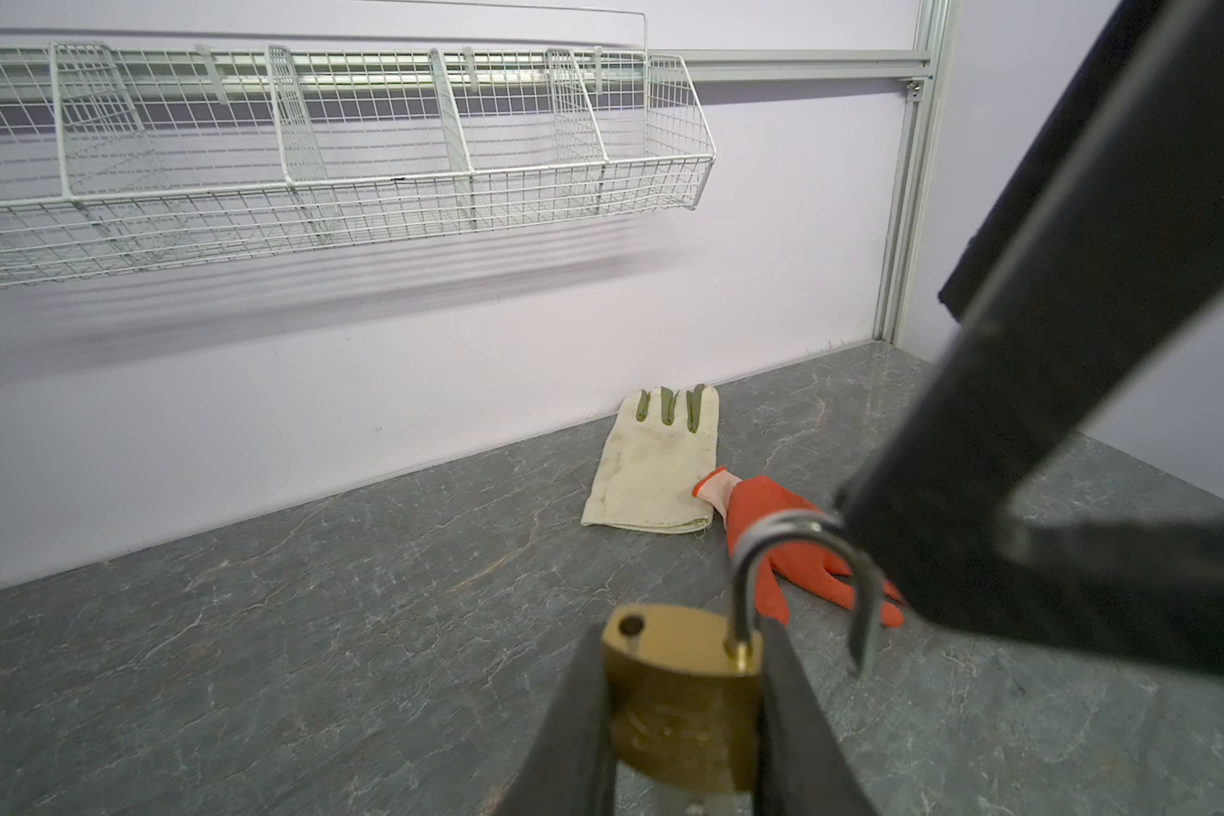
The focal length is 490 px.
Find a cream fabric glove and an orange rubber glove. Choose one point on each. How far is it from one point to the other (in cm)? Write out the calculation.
Cream fabric glove: pixel (661, 442), depth ≈ 57.8 cm
Orange rubber glove: pixel (744, 500), depth ≈ 46.7 cm
Gap in the image plane ≈ 8.9 cm
Depth gap = 57.8 − 46.7 = 11.1 cm
Distance = √(gap in the image plane² + depth gap²) = √(8.9² + 11.1²) = 14.2 cm
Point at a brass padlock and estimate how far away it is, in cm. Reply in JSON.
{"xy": [681, 658], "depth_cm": 7.4}
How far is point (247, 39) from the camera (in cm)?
39.2
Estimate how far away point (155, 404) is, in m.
0.472
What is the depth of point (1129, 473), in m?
0.522
